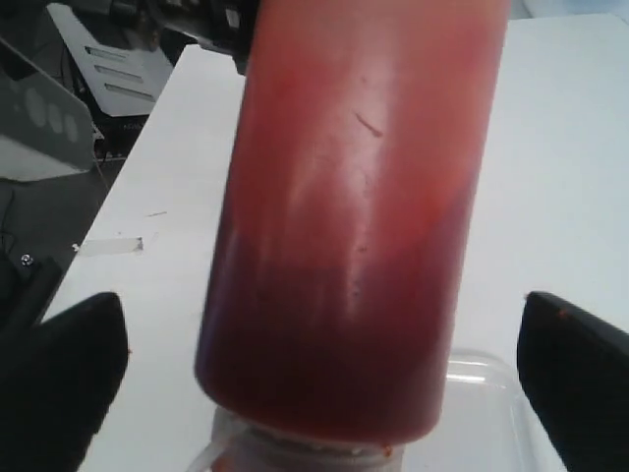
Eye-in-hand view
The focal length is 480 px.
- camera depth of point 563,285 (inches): 15.6
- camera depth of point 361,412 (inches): 4.0
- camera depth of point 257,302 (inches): 4.2
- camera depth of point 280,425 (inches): 4.0
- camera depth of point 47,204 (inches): 66.1
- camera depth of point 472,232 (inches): 17.7
